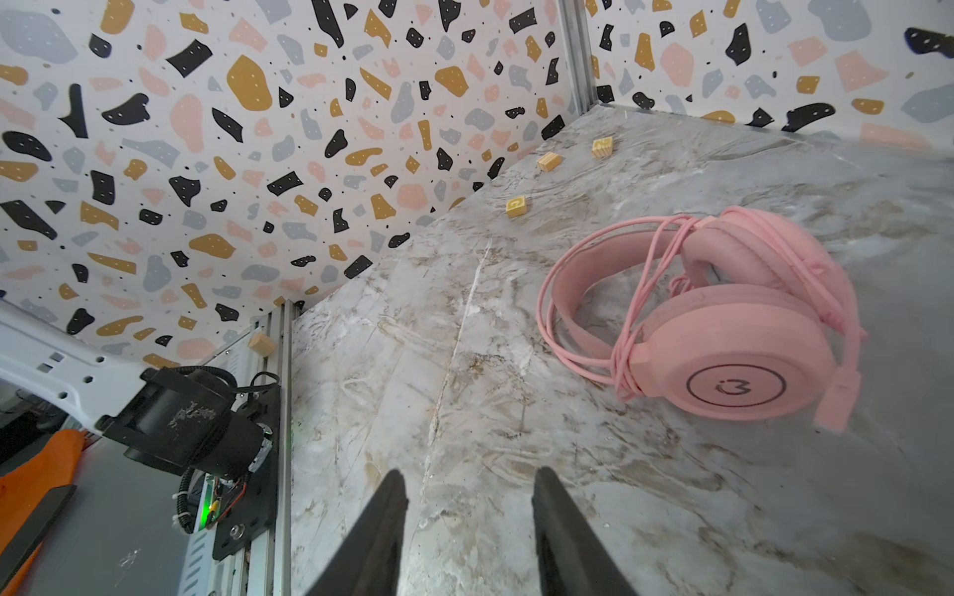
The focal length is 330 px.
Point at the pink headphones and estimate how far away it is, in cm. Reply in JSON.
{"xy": [730, 350], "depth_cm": 19.4}
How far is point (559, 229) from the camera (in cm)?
46.7
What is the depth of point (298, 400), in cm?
46.5
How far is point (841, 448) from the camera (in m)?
0.216
